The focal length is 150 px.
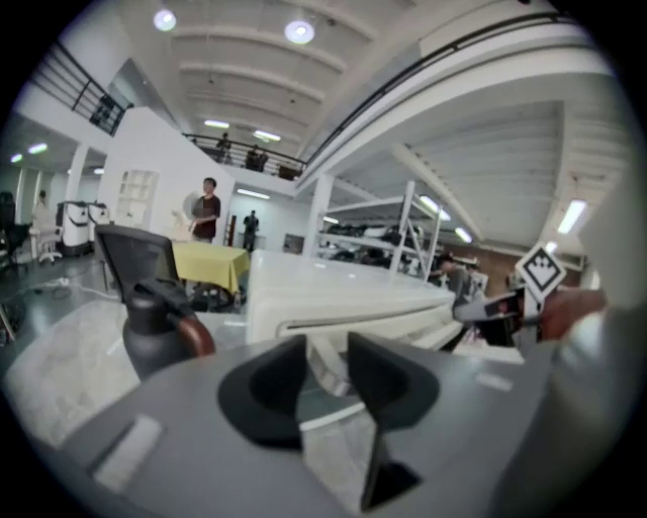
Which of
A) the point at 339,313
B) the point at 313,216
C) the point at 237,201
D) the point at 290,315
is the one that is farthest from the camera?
the point at 237,201

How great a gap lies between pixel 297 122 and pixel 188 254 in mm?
6537

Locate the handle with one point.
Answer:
(324,369)

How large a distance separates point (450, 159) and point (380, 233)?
1.62 metres

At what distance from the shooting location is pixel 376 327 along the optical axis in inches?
6.22

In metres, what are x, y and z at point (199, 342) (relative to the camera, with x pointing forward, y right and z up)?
(0.134, -0.144, -0.096)

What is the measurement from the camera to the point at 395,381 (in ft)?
0.19

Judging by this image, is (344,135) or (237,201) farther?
(237,201)

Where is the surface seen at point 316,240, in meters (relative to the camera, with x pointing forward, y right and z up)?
(2.917, -0.141, 0.378)

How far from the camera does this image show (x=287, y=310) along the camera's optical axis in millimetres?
111

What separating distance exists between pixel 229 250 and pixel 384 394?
6.291ft

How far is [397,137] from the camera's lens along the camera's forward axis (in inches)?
49.97

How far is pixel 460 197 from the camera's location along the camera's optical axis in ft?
7.75

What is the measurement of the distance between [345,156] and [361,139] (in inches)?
14.67

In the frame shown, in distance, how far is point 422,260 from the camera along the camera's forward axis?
1315 millimetres

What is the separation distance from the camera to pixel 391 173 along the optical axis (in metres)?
2.54

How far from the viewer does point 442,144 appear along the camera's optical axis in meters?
1.34

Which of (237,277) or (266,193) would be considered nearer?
(237,277)
